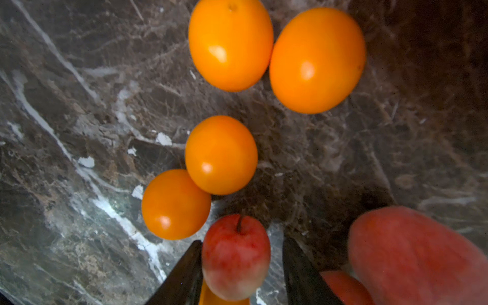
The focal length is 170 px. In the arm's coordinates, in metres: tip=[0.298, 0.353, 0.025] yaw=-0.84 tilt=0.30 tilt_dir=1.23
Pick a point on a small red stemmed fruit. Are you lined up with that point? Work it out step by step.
Small red stemmed fruit: at (235, 264)
Where the gripper would land: (244, 249)
Error right in the picture ≈ -0.002 m
Error up in the picture ≈ 0.007 m, after correcting for the viewing angle (in raw pixels, the point is below the landing spot)
Picture right, in the arm's axes = (cos(yaw), sin(yaw)) = (cos(-0.84), sin(-0.84)) = (0.667, -0.745)
Picture up, in the arm's axes = (-sin(yaw), cos(yaw)) = (0.745, 0.667)
Move = error right × picture right + error up × picture up = -0.002 × (0.667, -0.745) + 0.007 × (0.745, 0.667) = (0.004, 0.006) m
Goal = tip + move = (0.298, 0.353) + (0.004, 0.006) = (0.302, 0.359) m
Length of the move = √(0.004² + 0.006²) = 0.007 m
Lined up (within 0.02 m)? 0.007 < 0.02, so yes
